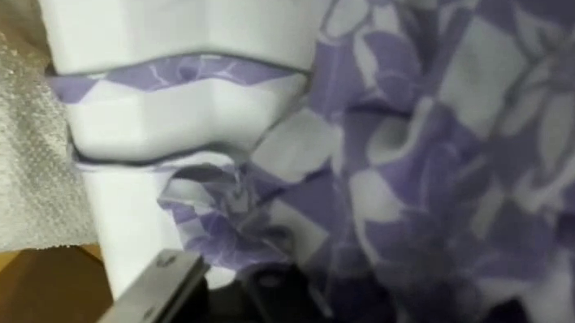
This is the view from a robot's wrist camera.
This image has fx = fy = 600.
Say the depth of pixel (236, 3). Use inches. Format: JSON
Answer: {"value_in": 6.1}
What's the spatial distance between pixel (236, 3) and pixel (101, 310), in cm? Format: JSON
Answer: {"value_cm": 30.3}
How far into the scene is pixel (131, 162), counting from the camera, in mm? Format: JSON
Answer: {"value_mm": 174}
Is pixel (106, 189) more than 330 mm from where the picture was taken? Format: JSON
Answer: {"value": false}
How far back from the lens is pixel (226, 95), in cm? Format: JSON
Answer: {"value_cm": 16.8}
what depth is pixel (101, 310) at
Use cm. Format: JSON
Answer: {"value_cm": 39.8}
